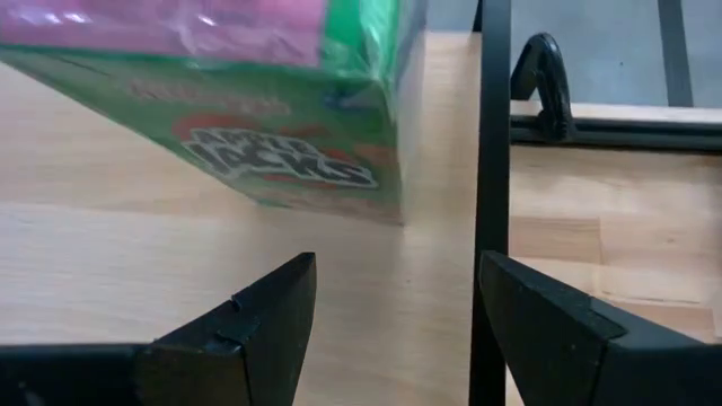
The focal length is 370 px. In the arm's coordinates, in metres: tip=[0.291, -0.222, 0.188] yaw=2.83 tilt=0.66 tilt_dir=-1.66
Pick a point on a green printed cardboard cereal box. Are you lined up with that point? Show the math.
Green printed cardboard cereal box: pixel (274, 105)
Where the gripper would land if lowered vertically: (413, 279)
Error right in the picture ~ -0.019 m
Error up in the picture ~ 0.024 m
Picture right, in the arm's axes = (cos(yaw), sin(yaw)) = (cos(2.83), sin(2.83)) = (-0.952, 0.307)
Picture up, in the arm's axes = (-sin(yaw), cos(yaw)) = (-0.307, -0.952)
Move = error right * picture right + error up * picture up = -0.019 * (-0.952, 0.307) + 0.024 * (-0.307, -0.952) = (0.011, -0.029) m
Goal = tip + move = (0.291, -0.222) + (0.011, -0.029) = (0.302, -0.251) m
Length of the move = sqrt(0.011**2 + (-0.029)**2) = 0.031 m
Lined up (within 0.02 m)? 0.031 >= 0.02, so no
